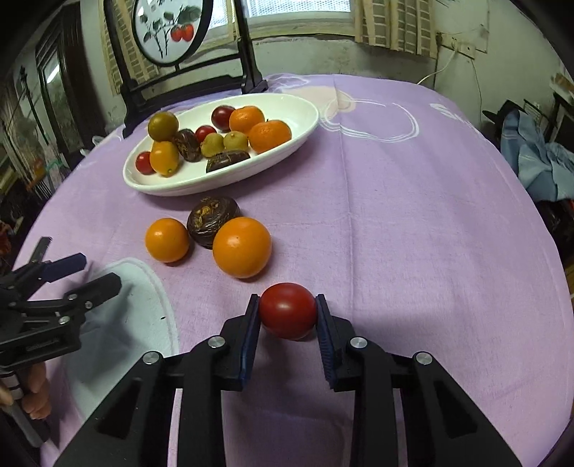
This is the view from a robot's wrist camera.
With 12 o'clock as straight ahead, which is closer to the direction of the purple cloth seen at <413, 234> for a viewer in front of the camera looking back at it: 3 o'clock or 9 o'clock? 9 o'clock
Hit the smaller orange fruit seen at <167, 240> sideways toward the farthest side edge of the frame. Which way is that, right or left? right
